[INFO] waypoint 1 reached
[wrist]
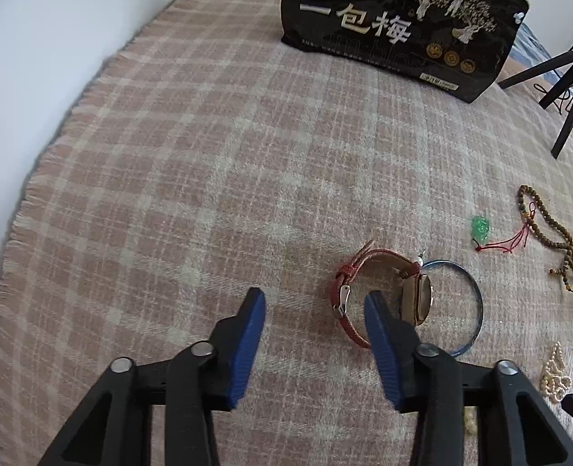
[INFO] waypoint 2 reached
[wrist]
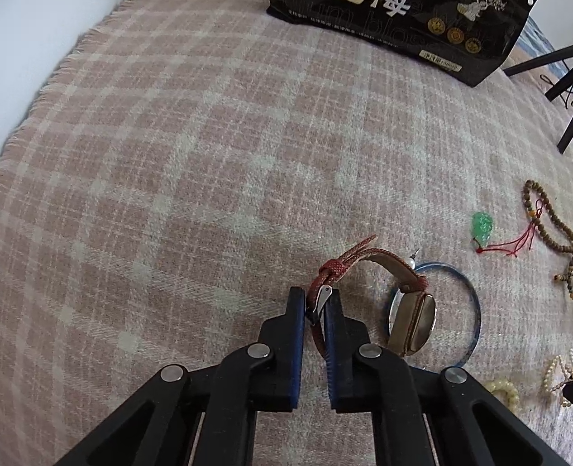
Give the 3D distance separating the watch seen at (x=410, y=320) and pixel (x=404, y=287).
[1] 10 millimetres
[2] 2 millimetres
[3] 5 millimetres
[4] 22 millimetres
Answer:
[4] 22 millimetres
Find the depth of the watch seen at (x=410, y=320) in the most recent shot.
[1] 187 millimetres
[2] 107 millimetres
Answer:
[2] 107 millimetres
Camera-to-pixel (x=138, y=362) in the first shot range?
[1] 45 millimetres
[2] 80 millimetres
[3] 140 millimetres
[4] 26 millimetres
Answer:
[3] 140 millimetres
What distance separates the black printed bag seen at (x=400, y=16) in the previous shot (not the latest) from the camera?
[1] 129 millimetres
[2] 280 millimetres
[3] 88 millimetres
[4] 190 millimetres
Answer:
[4] 190 millimetres
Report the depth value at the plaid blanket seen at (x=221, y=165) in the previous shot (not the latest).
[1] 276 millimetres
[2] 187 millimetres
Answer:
[2] 187 millimetres
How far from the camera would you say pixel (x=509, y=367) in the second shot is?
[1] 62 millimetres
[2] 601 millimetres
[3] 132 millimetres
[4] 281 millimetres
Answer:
[3] 132 millimetres
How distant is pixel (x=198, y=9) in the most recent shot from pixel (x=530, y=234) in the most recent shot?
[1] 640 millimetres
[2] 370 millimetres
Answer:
[2] 370 millimetres
